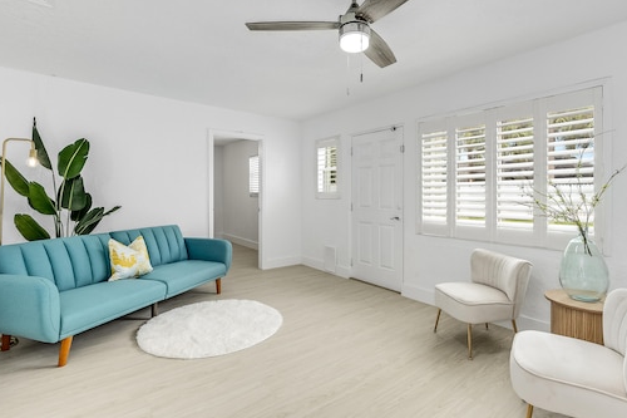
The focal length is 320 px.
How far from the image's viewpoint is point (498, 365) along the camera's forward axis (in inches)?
92.6

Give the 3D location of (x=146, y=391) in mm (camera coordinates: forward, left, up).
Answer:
(2210, 1078, -1180)

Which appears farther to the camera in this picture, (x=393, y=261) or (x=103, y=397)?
(x=393, y=261)

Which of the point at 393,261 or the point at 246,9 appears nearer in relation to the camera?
the point at 246,9

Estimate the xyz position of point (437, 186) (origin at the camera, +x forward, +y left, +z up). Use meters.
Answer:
(3.53, -1.44, 0.27)

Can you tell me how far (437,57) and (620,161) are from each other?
5.64 feet

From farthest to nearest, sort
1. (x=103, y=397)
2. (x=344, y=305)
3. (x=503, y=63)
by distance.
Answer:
(x=344, y=305) > (x=503, y=63) > (x=103, y=397)

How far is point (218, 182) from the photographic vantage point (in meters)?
8.33

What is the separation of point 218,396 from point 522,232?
2.81 m

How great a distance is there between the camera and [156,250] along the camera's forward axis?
12.6 feet

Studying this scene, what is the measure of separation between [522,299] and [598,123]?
5.05ft

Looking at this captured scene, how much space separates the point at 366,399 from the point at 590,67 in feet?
9.98

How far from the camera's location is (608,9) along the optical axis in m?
2.01

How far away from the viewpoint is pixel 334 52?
2.84 m

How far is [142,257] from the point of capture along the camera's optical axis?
3440 mm

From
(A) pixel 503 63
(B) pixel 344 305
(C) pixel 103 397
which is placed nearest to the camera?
(C) pixel 103 397

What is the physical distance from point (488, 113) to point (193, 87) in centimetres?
341

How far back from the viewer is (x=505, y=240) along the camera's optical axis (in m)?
2.93

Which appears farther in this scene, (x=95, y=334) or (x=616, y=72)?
(x=95, y=334)

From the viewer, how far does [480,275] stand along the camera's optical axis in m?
2.87

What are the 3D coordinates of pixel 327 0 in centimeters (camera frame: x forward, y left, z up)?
(204, -10, 140)

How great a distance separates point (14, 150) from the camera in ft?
11.8

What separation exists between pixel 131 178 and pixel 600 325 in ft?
16.1
